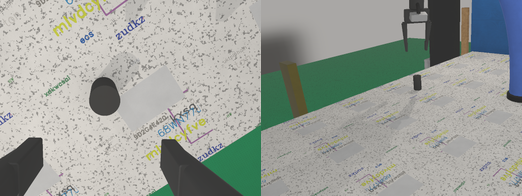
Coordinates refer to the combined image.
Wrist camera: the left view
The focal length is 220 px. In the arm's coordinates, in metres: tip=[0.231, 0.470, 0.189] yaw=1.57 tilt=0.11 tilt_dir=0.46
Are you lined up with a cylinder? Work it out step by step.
Cylinder: at (104, 97)
Where the gripper would land: (100, 105)
Gap right in the image ≈ 0.003 m
Gap up in the image ≈ 0.009 m
Image right, in the arm's axes = (cos(yaw), sin(yaw)) = (cos(1.57), sin(1.57)) = (0.001, 1.000)
Image up, in the arm's axes = (-sin(yaw), cos(yaw)) = (-1.000, 0.001)
Move = gap right × image right + gap up × image up = 0.003 × (0.001, 1.000) + 0.009 × (-1.000, 0.001) = (-0.009, 0.003) m
Goal = tip + move = (0.231, 0.470) + (-0.009, 0.003) = (0.222, 0.473) m
Distance to move = √((-0.009)² + 0.003²) = 0.009 m
Lined up (within 0.02 m)? 0.009 < 0.02, so yes
